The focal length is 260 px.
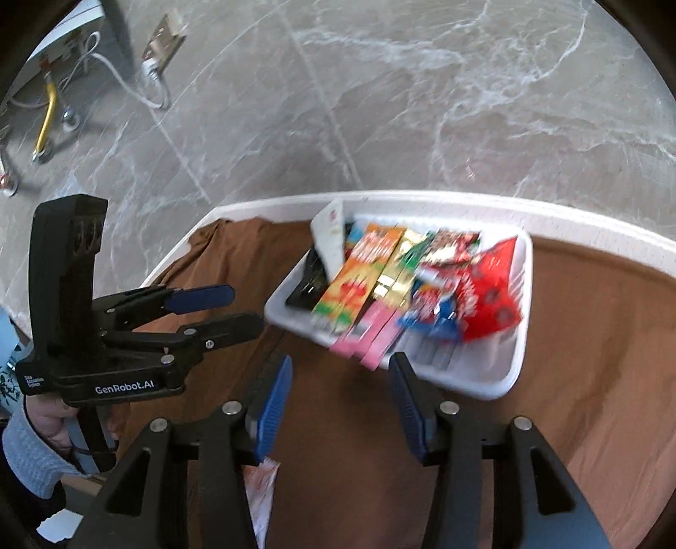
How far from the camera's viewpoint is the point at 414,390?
0.088 metres

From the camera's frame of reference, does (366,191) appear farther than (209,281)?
No

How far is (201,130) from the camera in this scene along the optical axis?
385mm

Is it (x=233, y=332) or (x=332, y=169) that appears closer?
(x=233, y=332)

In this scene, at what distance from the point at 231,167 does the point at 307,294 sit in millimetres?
339

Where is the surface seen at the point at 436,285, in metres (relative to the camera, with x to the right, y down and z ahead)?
(0.083, -0.004, 0.214)

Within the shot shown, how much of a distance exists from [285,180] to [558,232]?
414mm

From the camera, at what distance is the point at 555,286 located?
205 millimetres

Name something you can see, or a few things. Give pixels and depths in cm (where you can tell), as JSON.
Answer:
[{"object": "pale orange sachet", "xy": [262, 486], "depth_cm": 17.4}, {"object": "red bag", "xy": [490, 296], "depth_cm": 19.0}, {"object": "pink packet", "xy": [372, 338], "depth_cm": 22.2}, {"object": "orange packet", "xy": [359, 279], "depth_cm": 24.5}, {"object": "white slatted tray", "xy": [513, 372], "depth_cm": 15.5}, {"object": "white cable", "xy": [121, 80]}]

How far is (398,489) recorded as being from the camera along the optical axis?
0.154 meters

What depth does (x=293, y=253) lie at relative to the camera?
41.0cm

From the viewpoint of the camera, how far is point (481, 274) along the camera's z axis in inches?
7.97

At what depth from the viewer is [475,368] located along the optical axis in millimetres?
197

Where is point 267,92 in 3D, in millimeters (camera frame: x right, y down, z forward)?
(-102, -276, 272)

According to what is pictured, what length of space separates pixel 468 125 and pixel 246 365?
0.370 meters

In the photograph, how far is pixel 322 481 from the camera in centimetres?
17.8

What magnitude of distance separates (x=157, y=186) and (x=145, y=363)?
1.919 feet

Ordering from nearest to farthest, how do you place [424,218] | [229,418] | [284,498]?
[229,418]
[284,498]
[424,218]
